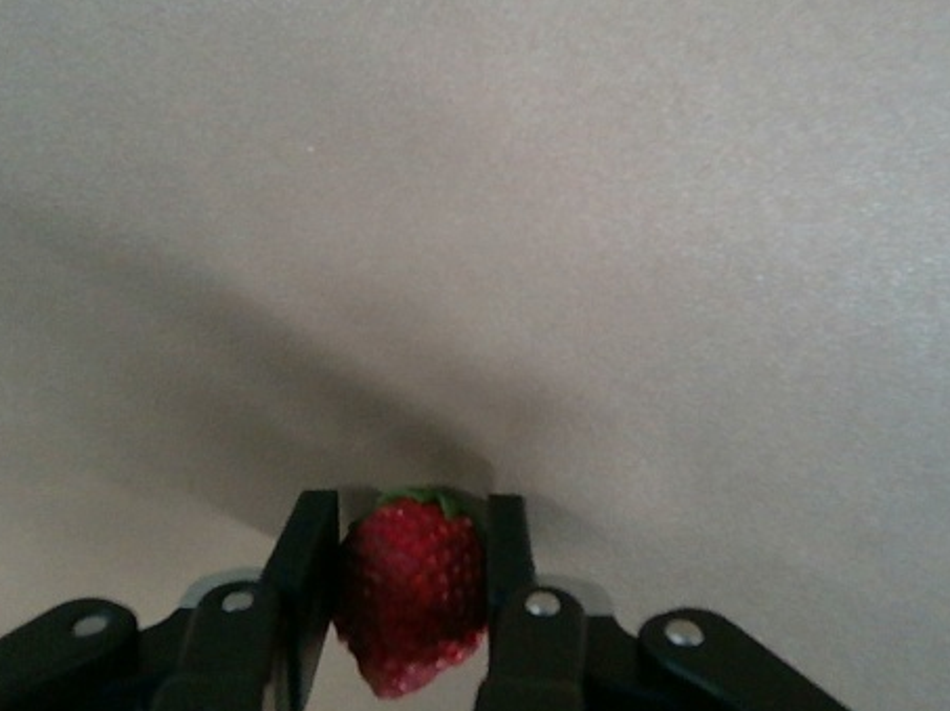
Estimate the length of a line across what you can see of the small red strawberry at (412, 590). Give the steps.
Actual span ≈ 3.5 cm
Edges: (404, 695), (421, 490)
Span in pixels = √((421 − 404)² + (695 − 490)²) = 206 px
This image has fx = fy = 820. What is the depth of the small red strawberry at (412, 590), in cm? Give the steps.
Depth = focal length × actual span / span in pixels = 820 × 3.5 / 206 = 13.9 cm
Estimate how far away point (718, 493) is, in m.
0.15
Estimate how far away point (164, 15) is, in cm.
14.4
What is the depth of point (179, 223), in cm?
15.2
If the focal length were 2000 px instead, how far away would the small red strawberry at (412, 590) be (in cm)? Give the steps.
Depth = focal length × actual span / span in pixels = 2000 × 3.5 / 206 = 34.0 cm
